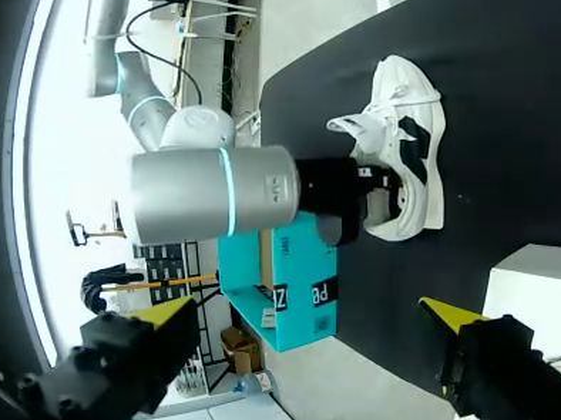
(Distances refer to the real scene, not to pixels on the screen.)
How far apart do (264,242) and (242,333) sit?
9.499 feet

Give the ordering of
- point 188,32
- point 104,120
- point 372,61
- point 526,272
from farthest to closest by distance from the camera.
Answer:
point 104,120 → point 188,32 → point 372,61 → point 526,272

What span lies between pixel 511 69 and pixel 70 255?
11.779ft

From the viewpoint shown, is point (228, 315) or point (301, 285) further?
point (228, 315)

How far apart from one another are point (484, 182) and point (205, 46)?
3.778 metres

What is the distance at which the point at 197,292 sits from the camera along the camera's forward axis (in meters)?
3.337

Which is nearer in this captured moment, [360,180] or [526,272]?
[526,272]

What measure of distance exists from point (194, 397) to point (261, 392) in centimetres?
81.9

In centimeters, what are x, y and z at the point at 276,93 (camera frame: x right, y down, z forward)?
(-1.4, -34.5, 84.0)

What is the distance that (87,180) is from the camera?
8.832 ft

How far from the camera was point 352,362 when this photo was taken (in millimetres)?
1815

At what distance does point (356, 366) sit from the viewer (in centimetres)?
177.8

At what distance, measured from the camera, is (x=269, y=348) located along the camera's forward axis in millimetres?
3034

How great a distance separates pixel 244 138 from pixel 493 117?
2989mm

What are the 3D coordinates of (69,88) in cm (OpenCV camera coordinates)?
(-233.6, -125.4, 245.9)

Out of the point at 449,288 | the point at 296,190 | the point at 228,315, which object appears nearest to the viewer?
the point at 296,190

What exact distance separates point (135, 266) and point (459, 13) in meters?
3.065

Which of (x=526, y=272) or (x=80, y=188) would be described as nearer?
(x=526, y=272)

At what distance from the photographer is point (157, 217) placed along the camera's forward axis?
0.888 ft

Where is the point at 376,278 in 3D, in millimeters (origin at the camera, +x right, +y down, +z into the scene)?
(182, 133, 543)

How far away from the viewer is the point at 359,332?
1.963ft

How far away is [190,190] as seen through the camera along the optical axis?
0.277 metres

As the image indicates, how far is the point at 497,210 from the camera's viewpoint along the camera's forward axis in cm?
32.3
